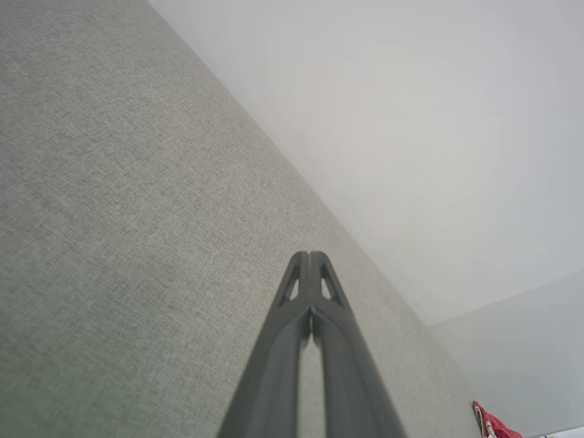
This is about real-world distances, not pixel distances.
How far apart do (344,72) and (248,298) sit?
418 millimetres

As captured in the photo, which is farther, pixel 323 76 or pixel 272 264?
pixel 323 76

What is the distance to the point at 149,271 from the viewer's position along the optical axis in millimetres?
182

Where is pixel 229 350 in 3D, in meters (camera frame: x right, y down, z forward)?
(-0.040, 0.084, 0.195)

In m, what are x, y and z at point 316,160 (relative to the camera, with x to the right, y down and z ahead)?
(0.048, -0.115, 0.588)

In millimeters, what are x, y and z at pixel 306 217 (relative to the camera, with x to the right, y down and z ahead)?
(18, -2, 358)

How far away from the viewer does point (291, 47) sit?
0.483 m

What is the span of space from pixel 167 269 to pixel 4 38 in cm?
17.8

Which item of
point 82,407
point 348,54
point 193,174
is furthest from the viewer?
point 348,54

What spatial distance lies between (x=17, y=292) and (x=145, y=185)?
9.4cm

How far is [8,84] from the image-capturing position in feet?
0.562

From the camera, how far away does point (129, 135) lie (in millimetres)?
220

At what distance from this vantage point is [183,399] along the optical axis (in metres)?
0.164

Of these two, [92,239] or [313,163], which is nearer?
[92,239]

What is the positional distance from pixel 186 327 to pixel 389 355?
0.244m

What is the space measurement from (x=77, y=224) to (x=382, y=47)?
18.72 inches

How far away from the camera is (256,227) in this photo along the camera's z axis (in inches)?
10.78

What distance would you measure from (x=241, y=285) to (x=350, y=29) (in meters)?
0.430

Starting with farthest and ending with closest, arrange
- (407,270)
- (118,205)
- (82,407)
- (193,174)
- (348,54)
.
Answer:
(407,270)
(348,54)
(193,174)
(118,205)
(82,407)

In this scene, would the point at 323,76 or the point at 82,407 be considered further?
the point at 323,76

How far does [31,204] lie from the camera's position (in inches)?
5.98

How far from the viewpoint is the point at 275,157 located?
0.384 m

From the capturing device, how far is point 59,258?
151 mm
